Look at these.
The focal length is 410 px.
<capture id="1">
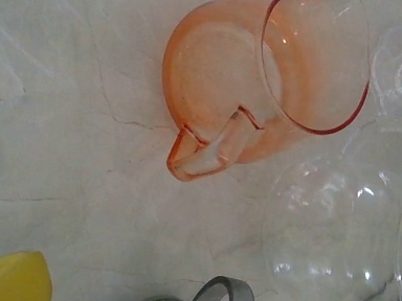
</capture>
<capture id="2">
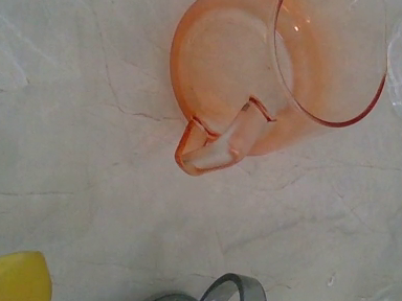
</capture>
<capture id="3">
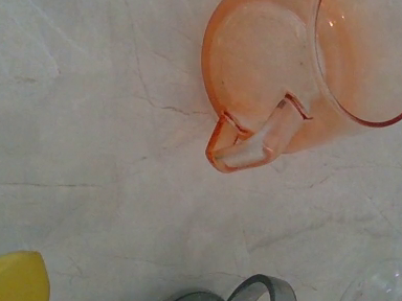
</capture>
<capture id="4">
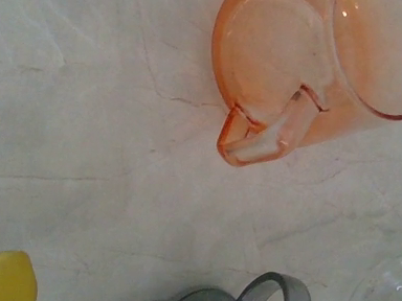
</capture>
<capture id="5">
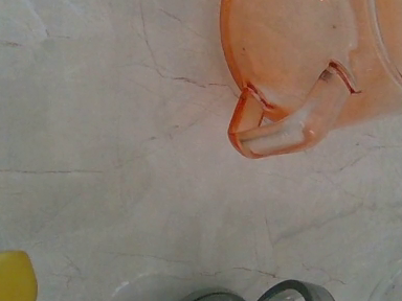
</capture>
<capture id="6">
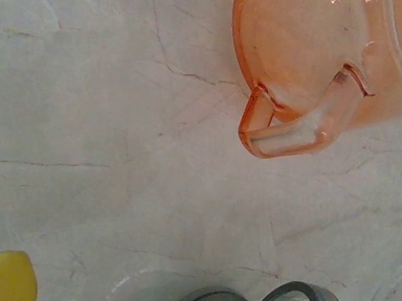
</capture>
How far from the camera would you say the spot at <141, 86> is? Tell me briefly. About 17.8 centimetres from the camera.
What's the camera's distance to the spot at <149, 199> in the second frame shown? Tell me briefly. About 23.4 centimetres.
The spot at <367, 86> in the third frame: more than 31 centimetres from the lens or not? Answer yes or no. no
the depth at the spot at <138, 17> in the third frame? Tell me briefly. That's 21.6 centimetres.
